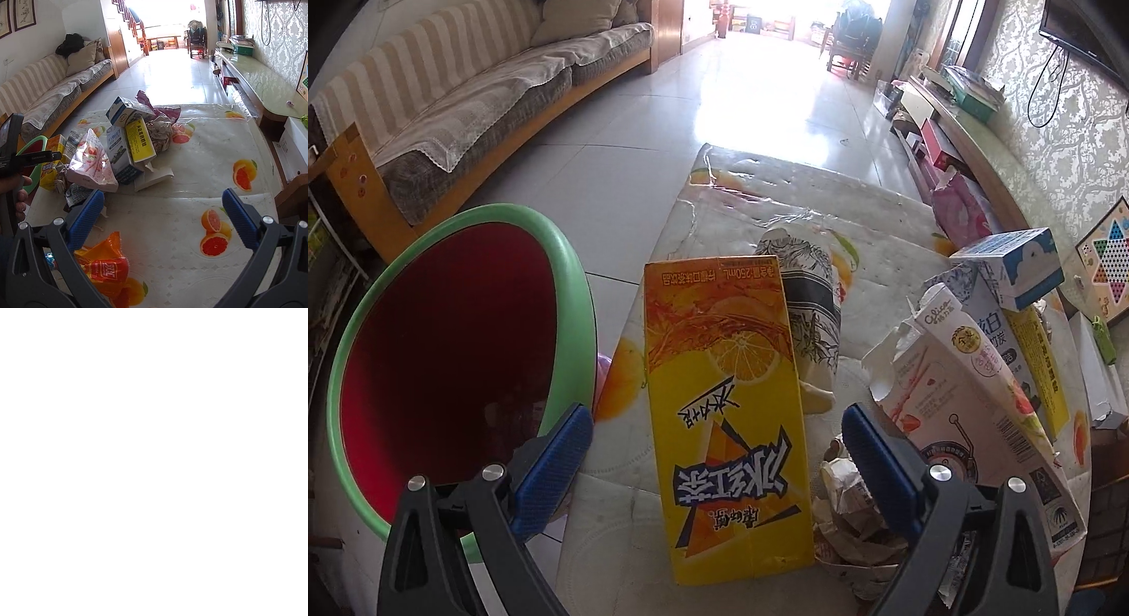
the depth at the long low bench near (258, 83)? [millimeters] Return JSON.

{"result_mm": 582}

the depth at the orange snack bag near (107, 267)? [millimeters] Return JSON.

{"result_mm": 137}

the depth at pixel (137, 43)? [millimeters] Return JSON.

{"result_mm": 2787}

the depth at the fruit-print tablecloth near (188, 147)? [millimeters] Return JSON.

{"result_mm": 303}

